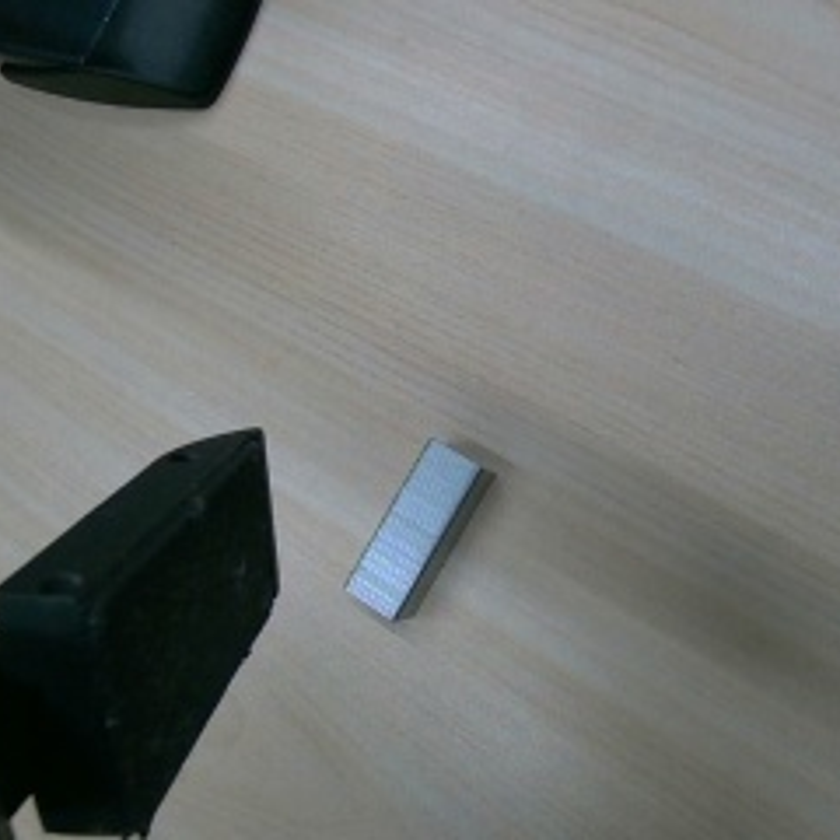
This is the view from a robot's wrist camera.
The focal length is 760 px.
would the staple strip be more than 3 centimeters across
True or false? false
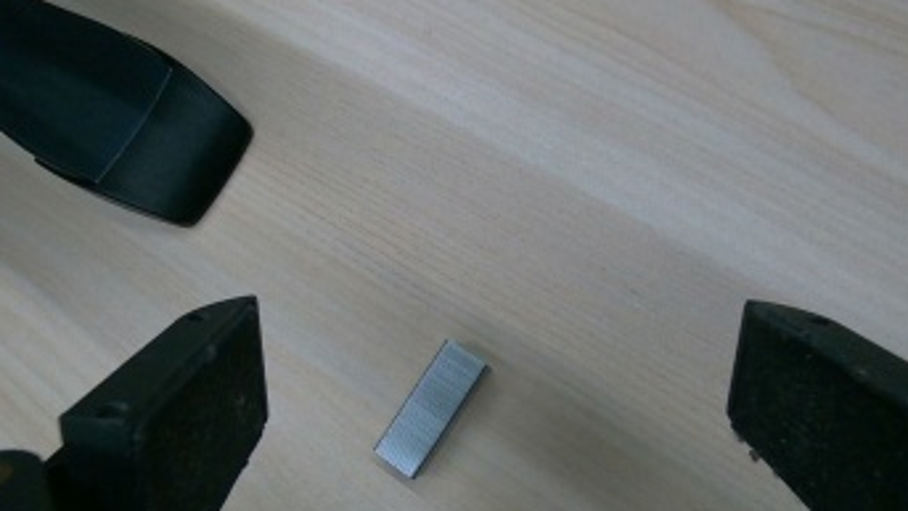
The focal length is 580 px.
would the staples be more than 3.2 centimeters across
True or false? false
